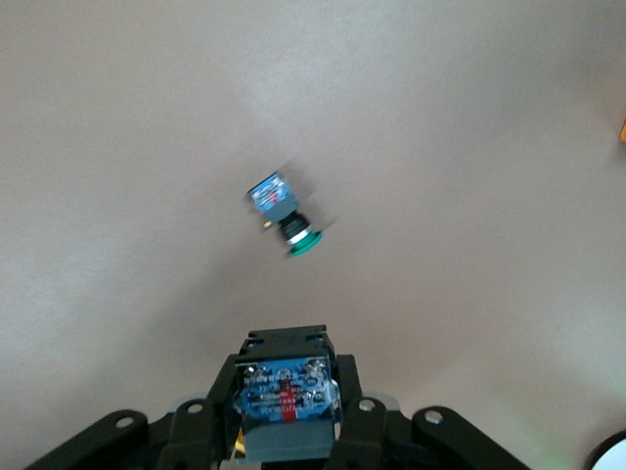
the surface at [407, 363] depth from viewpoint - 44 cm
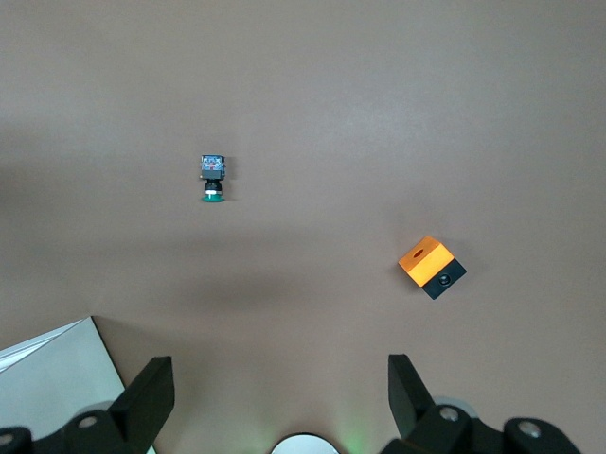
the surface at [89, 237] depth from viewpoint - 68 cm
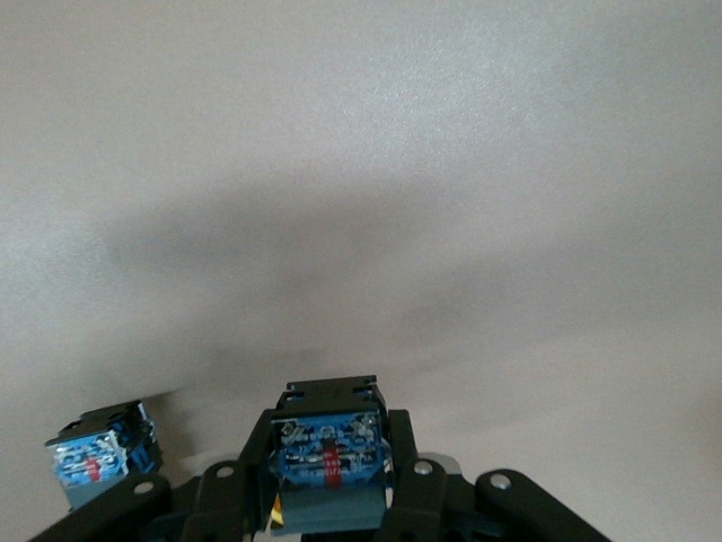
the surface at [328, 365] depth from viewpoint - 22 cm
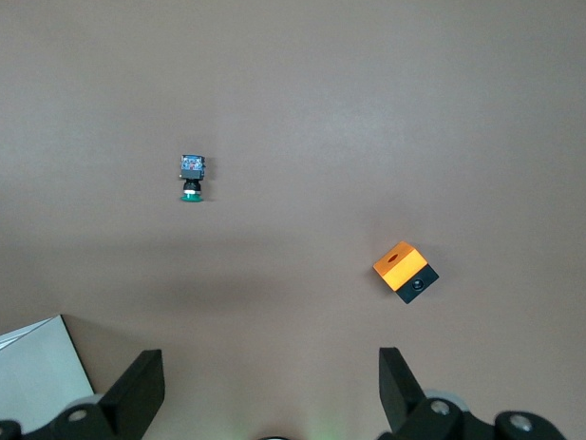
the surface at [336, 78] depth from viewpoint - 63 cm
